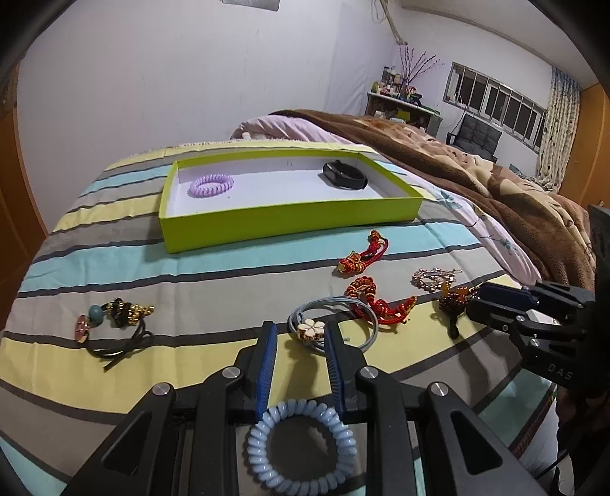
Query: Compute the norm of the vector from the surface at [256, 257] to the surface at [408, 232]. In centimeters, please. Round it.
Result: I get 17 cm.
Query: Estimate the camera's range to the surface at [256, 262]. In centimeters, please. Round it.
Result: 18 cm, roughly.
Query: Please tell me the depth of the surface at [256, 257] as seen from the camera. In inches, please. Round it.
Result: 7 in or so.
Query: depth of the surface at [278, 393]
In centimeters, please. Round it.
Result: The surface at [278, 393] sits about 11 cm away.
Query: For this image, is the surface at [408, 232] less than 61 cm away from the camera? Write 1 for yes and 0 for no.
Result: 1
